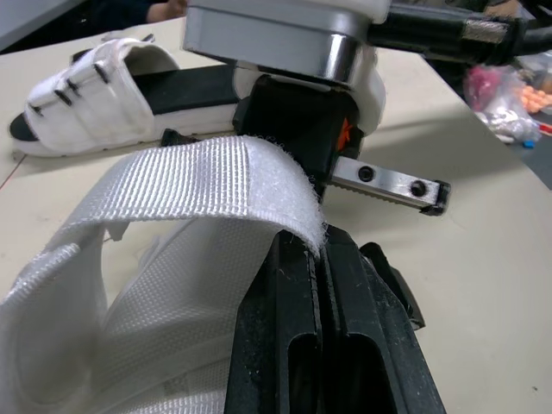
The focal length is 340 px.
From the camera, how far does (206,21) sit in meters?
0.086

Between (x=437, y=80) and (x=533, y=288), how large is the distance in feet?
0.672

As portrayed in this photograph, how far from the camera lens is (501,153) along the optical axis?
22.0 centimetres

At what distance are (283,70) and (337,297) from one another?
0.058 m

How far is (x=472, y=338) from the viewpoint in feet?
0.465

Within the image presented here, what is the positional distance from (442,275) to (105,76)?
272 millimetres

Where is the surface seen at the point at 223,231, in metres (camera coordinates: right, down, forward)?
(-0.017, 0.008, 0.106)

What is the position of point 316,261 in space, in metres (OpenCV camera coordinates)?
(0.008, 0.012, 0.074)

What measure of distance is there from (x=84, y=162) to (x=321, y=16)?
28.5cm

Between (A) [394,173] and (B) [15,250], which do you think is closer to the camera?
(A) [394,173]

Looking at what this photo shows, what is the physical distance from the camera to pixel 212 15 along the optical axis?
8.5 cm

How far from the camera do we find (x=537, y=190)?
0.193 meters

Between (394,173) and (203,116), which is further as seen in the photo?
(203,116)

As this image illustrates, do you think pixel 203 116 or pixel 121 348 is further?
pixel 203 116

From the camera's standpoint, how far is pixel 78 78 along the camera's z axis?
0.862ft

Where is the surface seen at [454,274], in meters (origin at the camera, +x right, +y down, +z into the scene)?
(0.086, 0.033, 0.164)

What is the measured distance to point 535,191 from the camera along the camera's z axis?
193mm

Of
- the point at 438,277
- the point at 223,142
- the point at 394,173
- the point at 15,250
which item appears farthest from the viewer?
the point at 15,250

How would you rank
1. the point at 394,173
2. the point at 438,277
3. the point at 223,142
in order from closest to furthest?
the point at 223,142, the point at 394,173, the point at 438,277

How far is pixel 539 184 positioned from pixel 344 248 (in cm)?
18.6

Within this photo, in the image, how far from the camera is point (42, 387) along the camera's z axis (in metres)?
0.083

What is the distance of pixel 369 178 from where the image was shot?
0.405 ft

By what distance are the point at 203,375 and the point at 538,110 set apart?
5.085 ft
